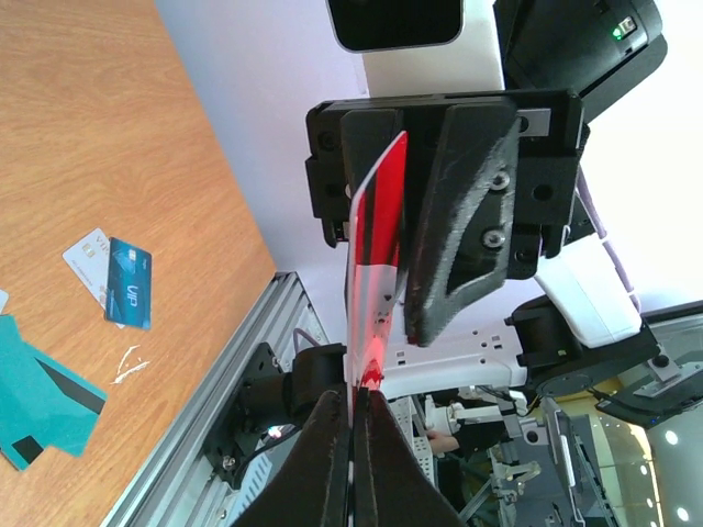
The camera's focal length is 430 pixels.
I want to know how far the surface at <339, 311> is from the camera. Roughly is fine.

85 centimeters

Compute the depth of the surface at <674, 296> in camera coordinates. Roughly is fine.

71 centimeters

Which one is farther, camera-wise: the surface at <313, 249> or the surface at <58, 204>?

The surface at <313, 249>

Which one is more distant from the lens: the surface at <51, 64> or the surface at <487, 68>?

The surface at <51, 64>

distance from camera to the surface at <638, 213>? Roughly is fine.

66 centimeters

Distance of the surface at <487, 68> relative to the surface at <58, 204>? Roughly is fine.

38 centimeters

